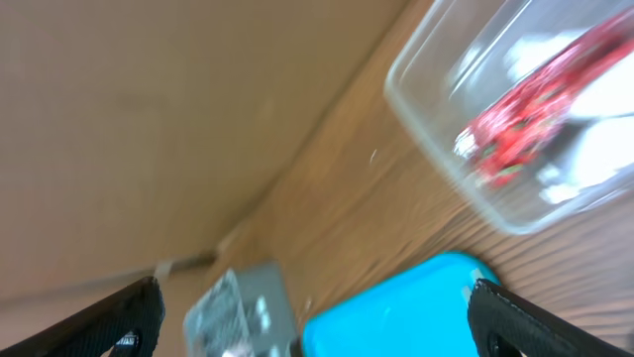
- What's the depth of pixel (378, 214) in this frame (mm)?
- around 464 mm
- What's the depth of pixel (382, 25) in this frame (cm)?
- around 41.3 cm
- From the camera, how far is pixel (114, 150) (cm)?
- around 42.9 cm
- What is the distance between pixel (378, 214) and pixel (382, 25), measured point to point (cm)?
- around 25.5 cm
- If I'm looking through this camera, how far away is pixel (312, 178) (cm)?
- around 59.7 cm
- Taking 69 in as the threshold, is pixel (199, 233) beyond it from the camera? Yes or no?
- no
